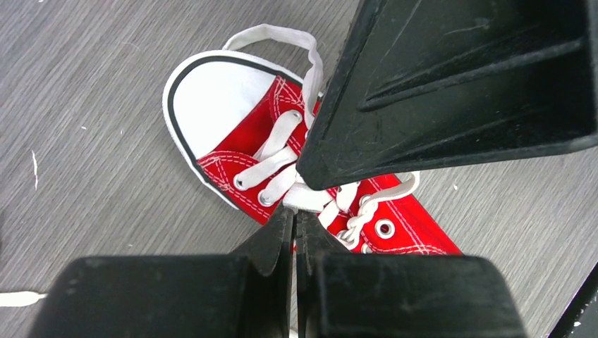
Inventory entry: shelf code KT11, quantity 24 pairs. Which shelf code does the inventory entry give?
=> Shelf code KT11
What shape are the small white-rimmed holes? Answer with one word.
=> Round
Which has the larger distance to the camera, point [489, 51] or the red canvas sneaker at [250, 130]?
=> The red canvas sneaker at [250, 130]
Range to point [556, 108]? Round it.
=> 8cm
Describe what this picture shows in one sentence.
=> Black gripper parts are over a red sneaker with a white toe and white laces, which lies on a grey surface.
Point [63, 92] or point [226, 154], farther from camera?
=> Point [63, 92]
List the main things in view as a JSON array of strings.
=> ["red sneaker", "white shoelaces", "black gripper fingers", "grey surface"]
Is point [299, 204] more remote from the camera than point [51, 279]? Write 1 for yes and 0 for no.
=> 0
